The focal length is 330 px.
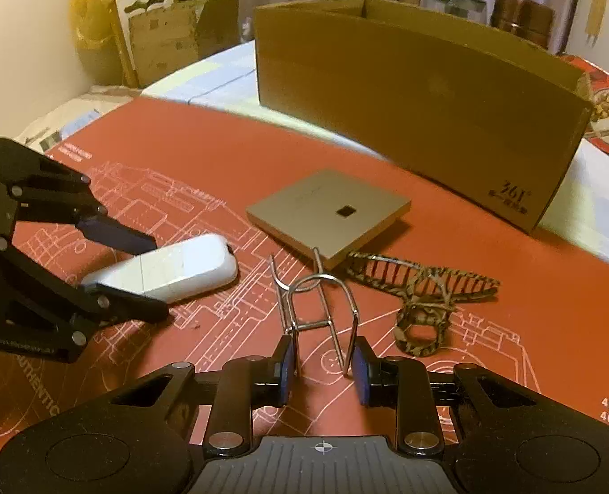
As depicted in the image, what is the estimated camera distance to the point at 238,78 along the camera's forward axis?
1.500 feet

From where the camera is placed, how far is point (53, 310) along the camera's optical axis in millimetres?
120

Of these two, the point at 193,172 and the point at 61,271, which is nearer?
the point at 61,271

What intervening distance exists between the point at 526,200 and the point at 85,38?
5.619ft

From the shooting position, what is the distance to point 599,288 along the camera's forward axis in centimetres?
19.8

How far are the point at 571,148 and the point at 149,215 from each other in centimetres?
32.6

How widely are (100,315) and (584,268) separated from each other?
1.143 feet

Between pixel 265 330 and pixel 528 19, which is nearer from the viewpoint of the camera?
pixel 265 330

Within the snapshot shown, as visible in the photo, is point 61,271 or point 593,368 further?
point 61,271

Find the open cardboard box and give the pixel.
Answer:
(418, 103)

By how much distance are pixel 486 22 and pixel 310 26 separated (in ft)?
1.277

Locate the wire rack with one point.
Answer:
(320, 308)

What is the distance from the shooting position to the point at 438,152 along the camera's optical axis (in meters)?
0.260

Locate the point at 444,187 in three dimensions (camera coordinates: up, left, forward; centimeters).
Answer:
(5.5, -12.5, 27.9)

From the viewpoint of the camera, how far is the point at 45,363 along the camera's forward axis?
0.534ft

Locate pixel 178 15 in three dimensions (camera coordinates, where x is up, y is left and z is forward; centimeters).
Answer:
(83.2, 45.8, 92.4)

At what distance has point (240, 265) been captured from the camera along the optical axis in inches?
8.62

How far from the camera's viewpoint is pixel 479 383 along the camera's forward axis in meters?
0.072

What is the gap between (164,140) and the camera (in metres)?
0.338

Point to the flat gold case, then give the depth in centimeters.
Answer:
(329, 214), 22.2 centimeters
